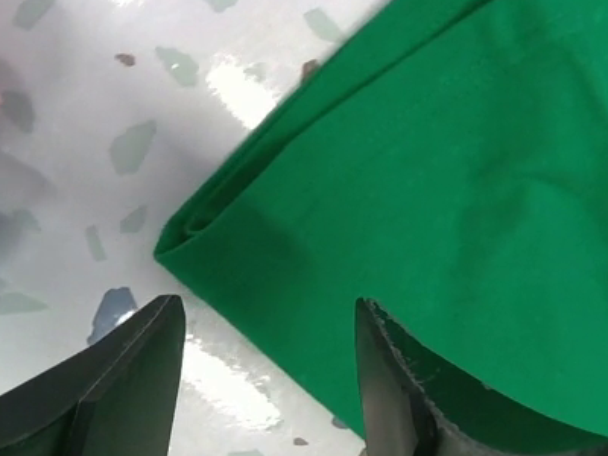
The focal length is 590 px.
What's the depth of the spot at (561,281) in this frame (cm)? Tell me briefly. Looks like 21.5 centimetres.
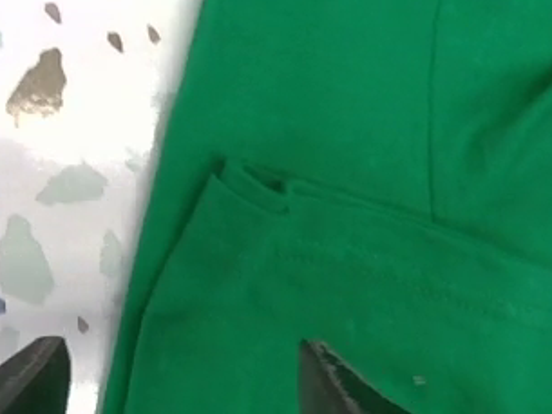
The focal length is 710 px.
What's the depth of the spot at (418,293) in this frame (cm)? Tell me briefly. Looks like 24.6 centimetres.
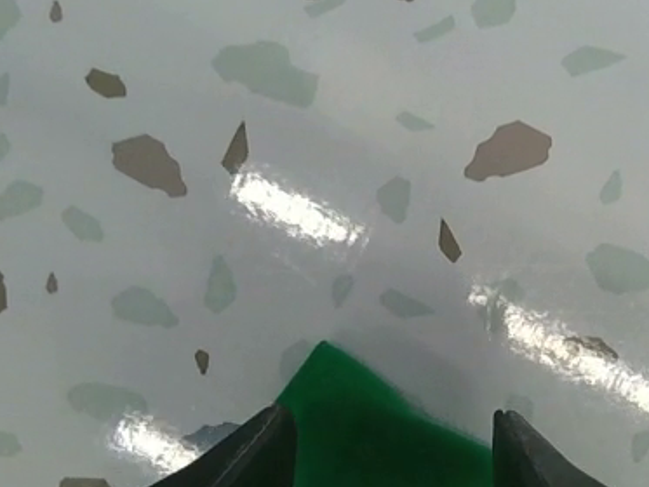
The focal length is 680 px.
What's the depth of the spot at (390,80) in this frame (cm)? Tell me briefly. Looks like 17.2 centimetres.
